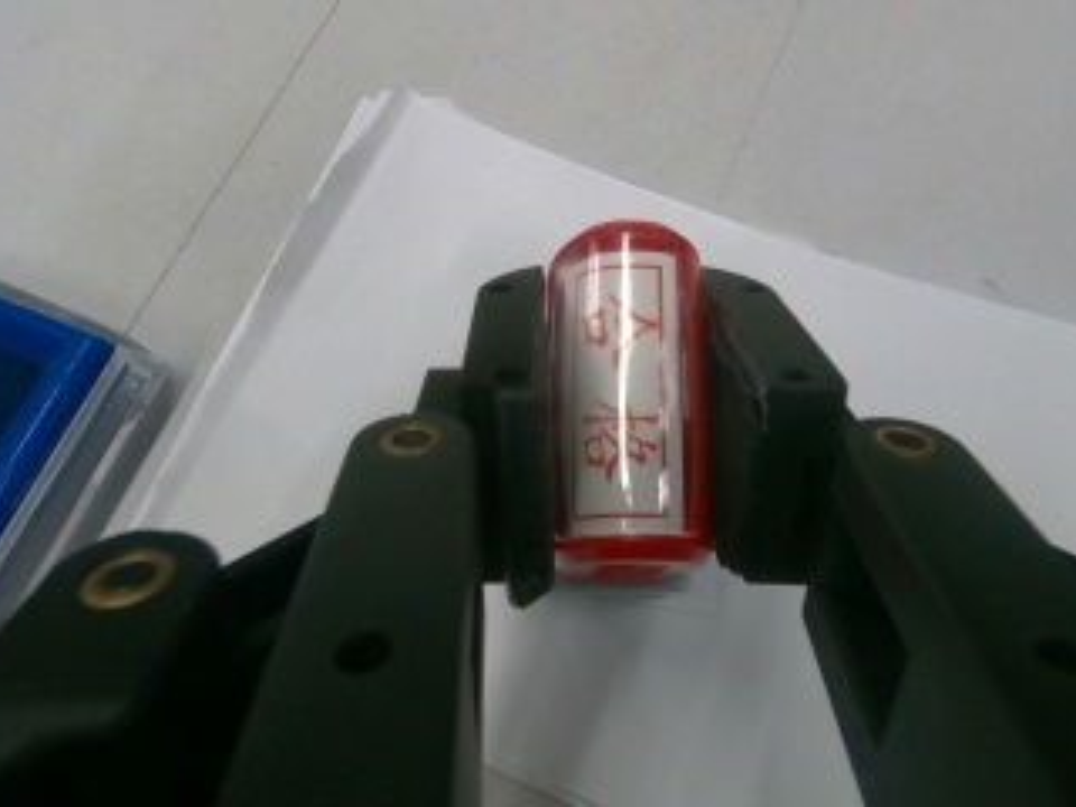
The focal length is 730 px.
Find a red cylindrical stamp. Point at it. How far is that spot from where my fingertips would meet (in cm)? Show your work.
Where the fingertips would meet: at (600, 372), depth ≈ 10.8 cm
Red cylindrical stamp: at (623, 297), depth ≈ 10.4 cm
Forward = object depth − fingertip depth = 10.4 − 10.8 = -0.4 cm
Right of the fingertips ≈ 0.3 cm
Down from the fingertips ≈ -1.0 cm
Distance = √(forward² + right² + down²) = √((-0.4)² + 0.3² + (-1.0)²) = 1.1 cm
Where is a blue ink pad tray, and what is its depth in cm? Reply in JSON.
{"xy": [5, 395], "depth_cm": 11.7}
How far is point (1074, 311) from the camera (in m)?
0.14
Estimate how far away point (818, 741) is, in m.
0.12
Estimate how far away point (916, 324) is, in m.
0.14
